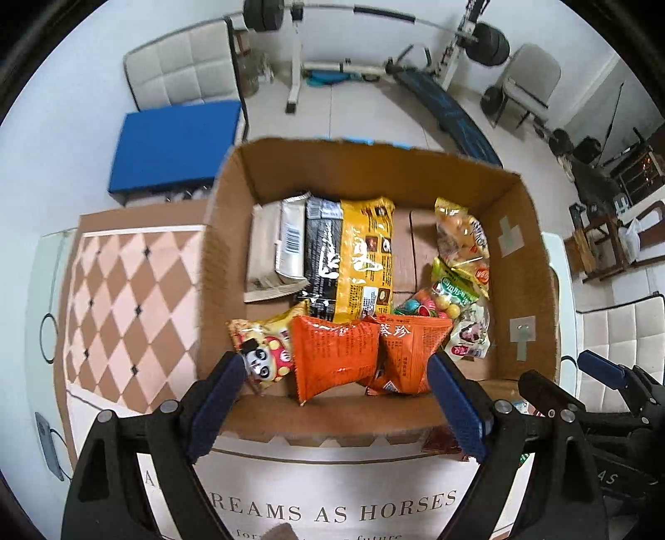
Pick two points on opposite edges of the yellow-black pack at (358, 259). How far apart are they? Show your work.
Actual size ≈ 9.1 cm
Edges: (306, 258), (392, 260)
Size in the image = √((392 − 306)² + (260 − 258)²) = 86 px
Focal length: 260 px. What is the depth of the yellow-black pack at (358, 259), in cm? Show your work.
Depth = focal length × actual size / size in the image = 260 × 9.1 / 86 = 27.5 cm
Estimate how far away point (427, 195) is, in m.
0.296
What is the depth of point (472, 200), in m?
0.297
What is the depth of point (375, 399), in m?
0.245
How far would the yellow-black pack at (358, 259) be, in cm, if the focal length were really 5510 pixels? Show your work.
Depth = focal length × actual size / size in the image = 5510 × 9.1 / 86 = 583.0 cm
